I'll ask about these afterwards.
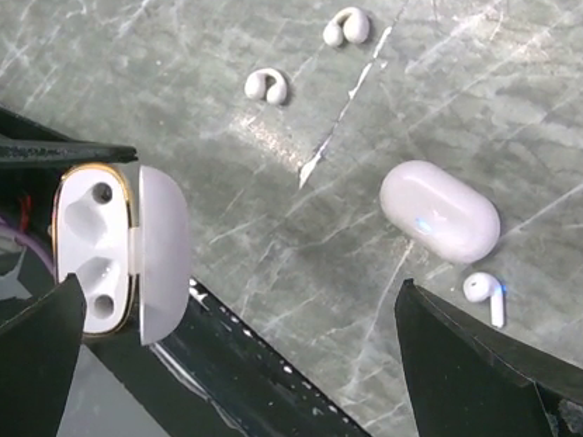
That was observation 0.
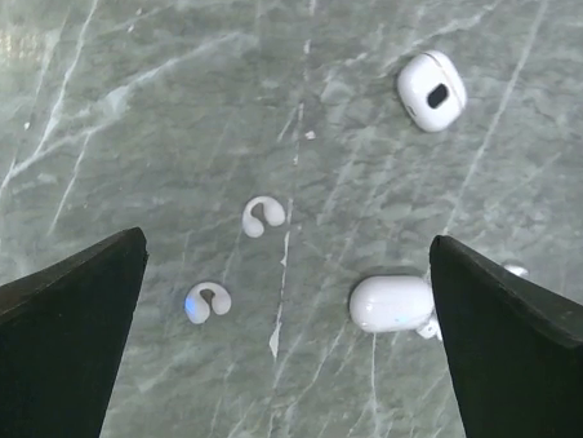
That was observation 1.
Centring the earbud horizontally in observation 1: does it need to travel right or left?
Right
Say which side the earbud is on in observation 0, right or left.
Right
